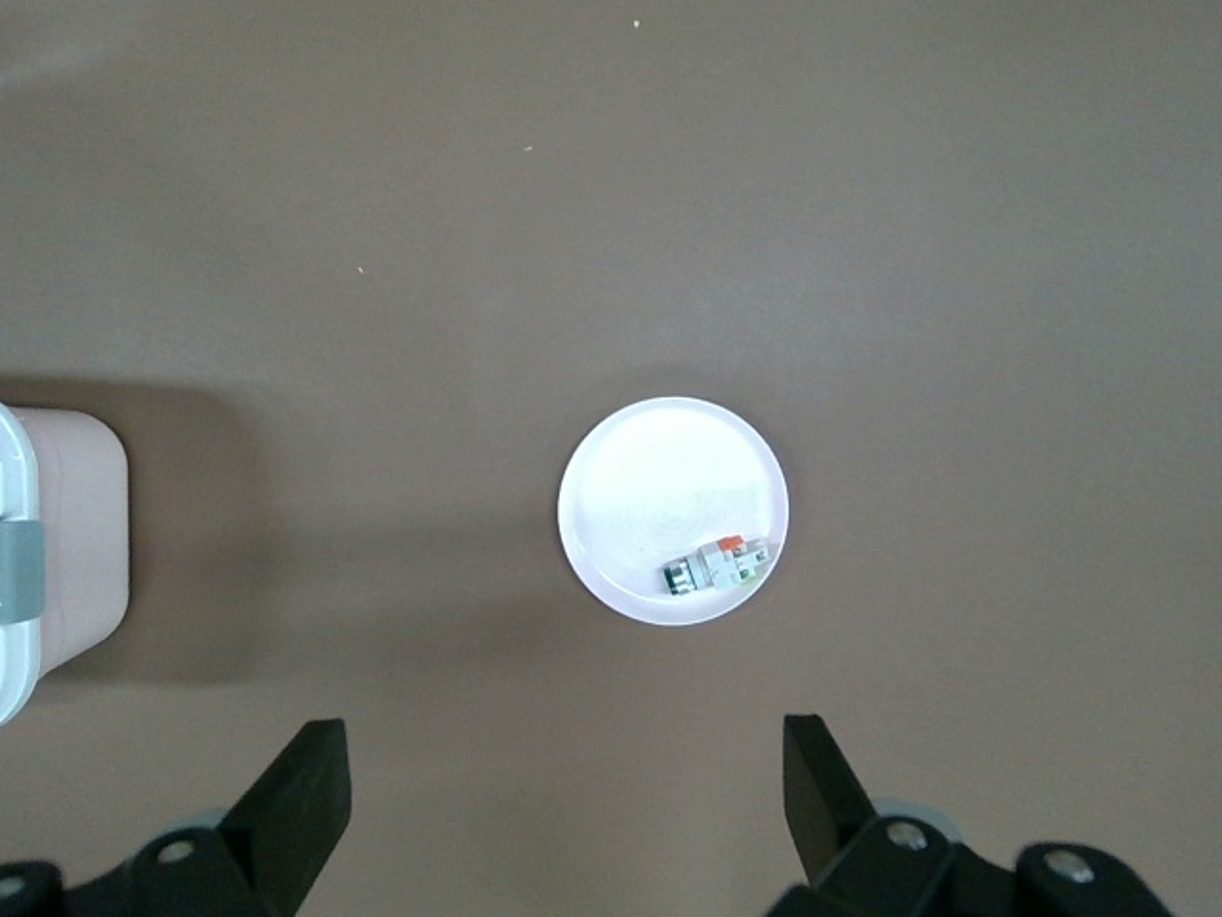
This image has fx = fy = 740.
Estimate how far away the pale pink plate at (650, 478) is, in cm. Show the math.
Real size: about 18.6 cm
Edge pixels: (558, 511), (789, 511)
Size in pixels = 789 - 558 = 231 px
Depth = focal length * real size / size in pixels = 740 * 18.6 / 231 = 59.6 cm
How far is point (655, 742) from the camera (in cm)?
62.5
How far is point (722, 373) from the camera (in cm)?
60.0
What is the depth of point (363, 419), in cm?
60.9
